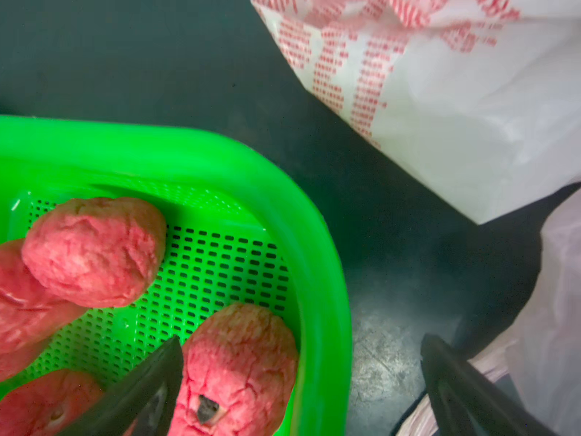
deeper of the point at [215, 418] and the point at [424, 421] - The point at [424, 421].
deeper of the point at [84, 83] and the point at [73, 217] - The point at [84, 83].
deeper of the point at [262, 380] and the point at [421, 22] - The point at [262, 380].
